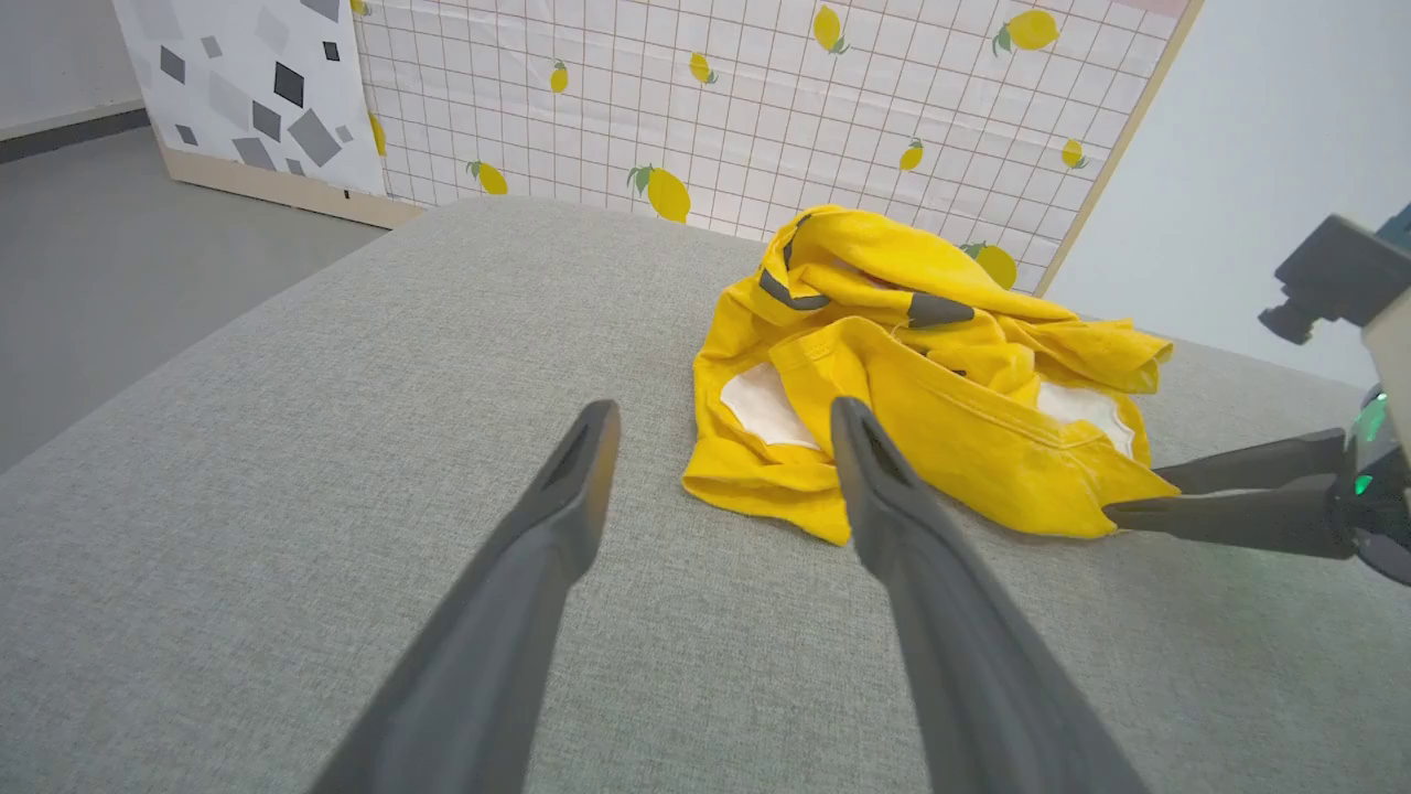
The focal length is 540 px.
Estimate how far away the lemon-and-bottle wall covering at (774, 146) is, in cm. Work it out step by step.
Real size ≈ 122.3 cm
Edges: (384, 146), (1112, 146)
Apparent size = 1112 − 384 = 728 px
Depth = focal length × real size ÷ apparent size = 540 × 122.3 ÷ 728 = 90.7 cm
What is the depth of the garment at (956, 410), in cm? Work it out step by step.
Real size ≈ 20.8 cm
Edges: (708, 332), (1153, 473)
Apparent size = √((1153 − 708)² + (473 − 332)²) = 467 px
Depth = focal length × real size ÷ apparent size = 540 × 20.8 ÷ 467 = 24.1 cm
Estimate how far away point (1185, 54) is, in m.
0.817
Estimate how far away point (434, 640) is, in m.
0.061
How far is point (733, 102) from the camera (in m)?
0.841
